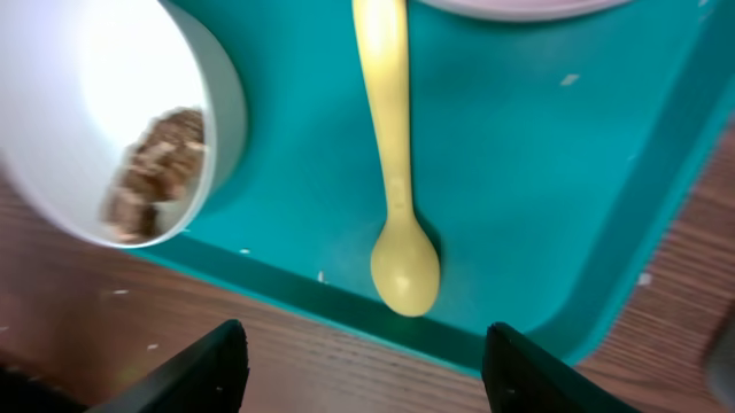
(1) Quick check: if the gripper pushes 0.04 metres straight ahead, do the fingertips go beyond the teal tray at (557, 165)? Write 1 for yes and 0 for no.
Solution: 0
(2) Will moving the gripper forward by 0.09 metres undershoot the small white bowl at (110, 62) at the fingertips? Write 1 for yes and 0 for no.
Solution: 1
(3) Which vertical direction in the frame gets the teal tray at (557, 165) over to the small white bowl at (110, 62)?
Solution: up
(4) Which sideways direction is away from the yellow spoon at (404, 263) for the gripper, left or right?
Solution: left
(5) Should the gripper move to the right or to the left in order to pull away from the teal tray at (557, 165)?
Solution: left
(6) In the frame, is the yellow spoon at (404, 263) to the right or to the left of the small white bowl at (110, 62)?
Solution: right
